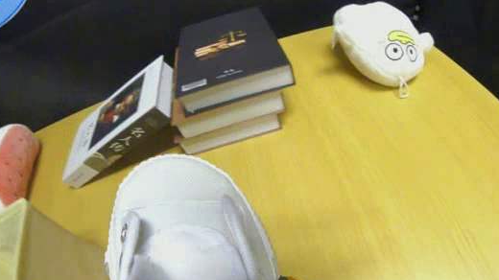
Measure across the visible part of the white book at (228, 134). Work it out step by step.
True size: about 16.3 cm
Edges: (183, 148), (278, 120)
Size in pixels = sqrt((278 - 183)^2 + (148 - 120)^2) = 99 px
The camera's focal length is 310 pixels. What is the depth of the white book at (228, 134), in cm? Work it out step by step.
Distance = focal length * true size / size in pixels = 310 * 16.3 / 99 = 51.0 cm
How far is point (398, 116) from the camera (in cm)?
47.1
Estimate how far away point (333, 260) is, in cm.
34.7
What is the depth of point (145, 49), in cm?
72.1
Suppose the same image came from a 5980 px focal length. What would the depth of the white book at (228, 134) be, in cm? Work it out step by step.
Distance = focal length * true size / size in pixels = 5980 * 16.3 / 99 = 984.6 cm
